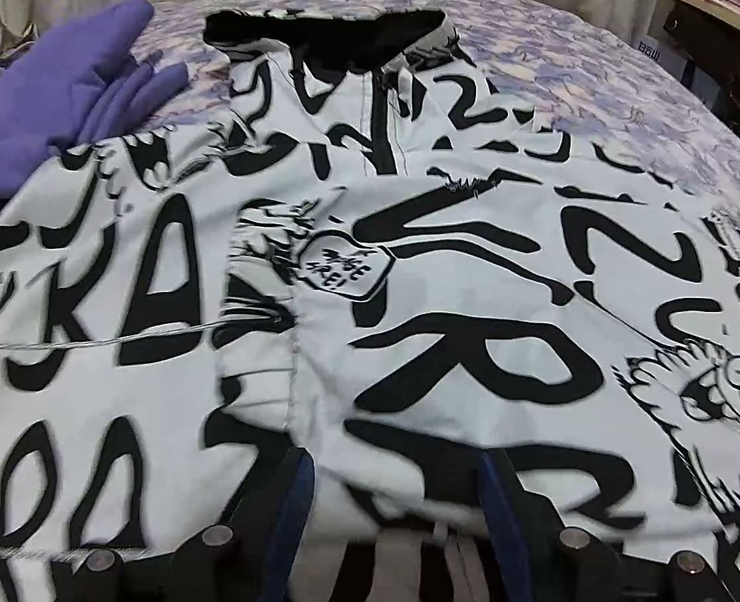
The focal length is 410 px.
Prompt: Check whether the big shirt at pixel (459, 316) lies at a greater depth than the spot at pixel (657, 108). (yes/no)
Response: No

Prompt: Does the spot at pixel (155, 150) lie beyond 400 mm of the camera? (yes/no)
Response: No

